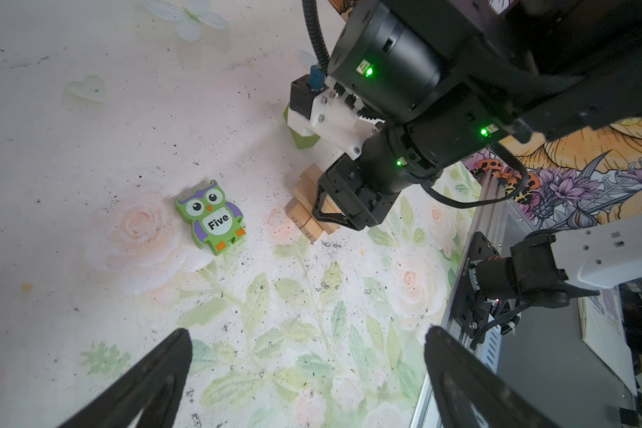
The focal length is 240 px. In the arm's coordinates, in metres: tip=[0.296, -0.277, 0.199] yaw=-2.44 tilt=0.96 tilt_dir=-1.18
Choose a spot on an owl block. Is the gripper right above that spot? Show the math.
Owl block: pixel (215, 217)
Where the gripper would land: (232, 332)
Offset right in the picture: about -0.035 m
Offset up in the picture: about 0.106 m
Picture right, in the arm's axes = (cos(yaw), sin(yaw)) = (cos(-2.44), sin(-2.44)) = (-0.764, -0.645)
Picture up, in the arm's axes = (-sin(yaw), cos(yaw)) = (0.645, -0.764)
Move = offset right * picture right + offset up * picture up = -0.035 * (-0.764, -0.645) + 0.106 * (0.645, -0.764) = (0.095, -0.058) m
New position = tip + move = (0.296, -0.277) + (0.095, -0.058) = (0.391, -0.335) m
Length of the move = sqrt(0.095^2 + (-0.058)^2) = 0.111 m
Lined up (within 0.02 m)? 0.111 >= 0.02, so no
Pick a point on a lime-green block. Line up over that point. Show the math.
Lime-green block: pixel (305, 144)
Where the gripper would land: (232, 332)
Offset right in the picture: about 0.075 m
Offset up in the picture: about 0.239 m
Picture right, in the arm's axes = (cos(yaw), sin(yaw)) = (cos(-2.44), sin(-2.44)) = (-0.764, -0.645)
Picture up, in the arm's axes = (-sin(yaw), cos(yaw)) = (0.645, -0.764)
Move = offset right * picture right + offset up * picture up = 0.075 * (-0.764, -0.645) + 0.239 * (0.645, -0.764) = (0.097, -0.231) m
New position = tip + move = (0.296, -0.277) + (0.097, -0.231) = (0.393, -0.508) m
Length of the move = sqrt(0.097^2 + (-0.231)^2) = 0.251 m
Already lined up (within 0.02 m)? 0.251 >= 0.02, so no
